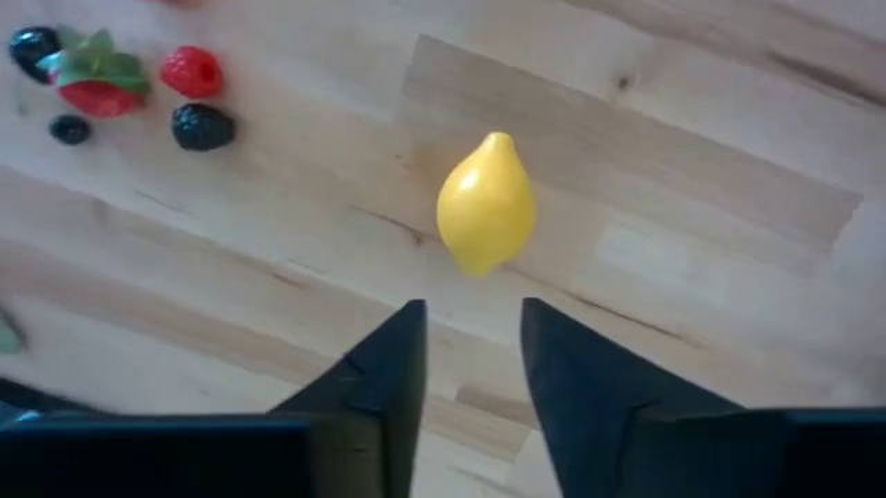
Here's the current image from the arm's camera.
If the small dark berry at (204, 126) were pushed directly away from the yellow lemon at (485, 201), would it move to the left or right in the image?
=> Left.
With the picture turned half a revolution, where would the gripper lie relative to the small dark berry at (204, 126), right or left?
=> Left.
